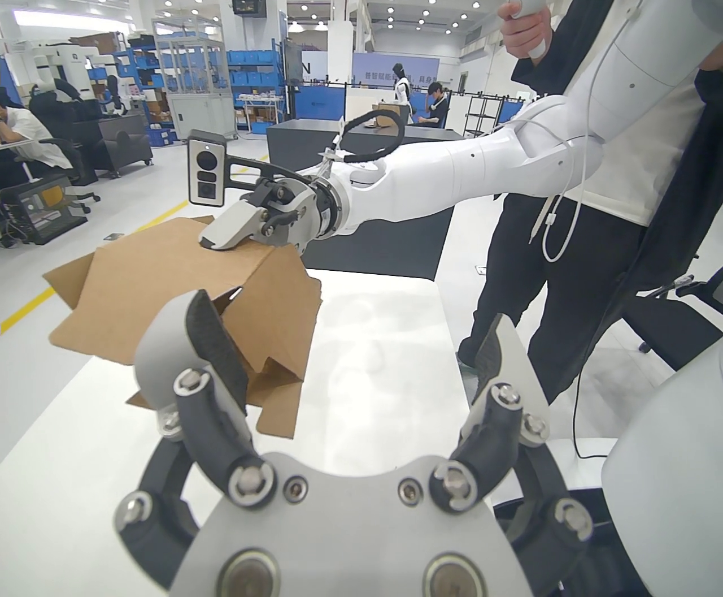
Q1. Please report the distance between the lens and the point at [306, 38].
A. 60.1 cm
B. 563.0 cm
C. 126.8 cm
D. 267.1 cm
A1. B. 563.0 cm

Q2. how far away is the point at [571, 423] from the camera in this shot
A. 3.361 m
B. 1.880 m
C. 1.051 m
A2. C. 1.051 m

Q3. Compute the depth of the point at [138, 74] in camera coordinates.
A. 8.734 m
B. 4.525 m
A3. B. 4.525 m

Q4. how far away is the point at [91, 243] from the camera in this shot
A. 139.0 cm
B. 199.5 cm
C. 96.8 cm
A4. B. 199.5 cm

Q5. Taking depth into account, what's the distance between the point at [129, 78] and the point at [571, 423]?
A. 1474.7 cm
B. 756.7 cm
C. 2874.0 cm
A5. B. 756.7 cm

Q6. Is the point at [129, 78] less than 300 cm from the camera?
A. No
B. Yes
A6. A. No

